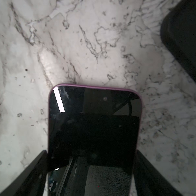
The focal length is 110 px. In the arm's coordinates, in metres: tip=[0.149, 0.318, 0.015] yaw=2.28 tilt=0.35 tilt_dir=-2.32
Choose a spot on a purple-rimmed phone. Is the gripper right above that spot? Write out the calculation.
Purple-rimmed phone: at (94, 110)
Spot straight below the gripper: (89, 156)
Offset right in the picture ≈ 0.003 m
Offset up in the picture ≈ 0.039 m
Picture right, in the arm's axes = (cos(yaw), sin(yaw)) = (cos(2.28), sin(2.28)) = (-0.651, 0.759)
Picture up, in the arm's axes = (-sin(yaw), cos(yaw)) = (-0.759, -0.651)
Move = offset right · picture right + offset up · picture up = 0.003 · (-0.651, 0.759) + 0.039 · (-0.759, -0.651) = (-0.032, -0.023) m
Target = tip + move = (0.149, 0.318) + (-0.032, -0.023) = (0.117, 0.295) m
Distance to move = √((-0.032)² + (-0.023)²) = 0.039 m
Lined up (within 0.02 m)? 0.039 ≥ 0.02, so no
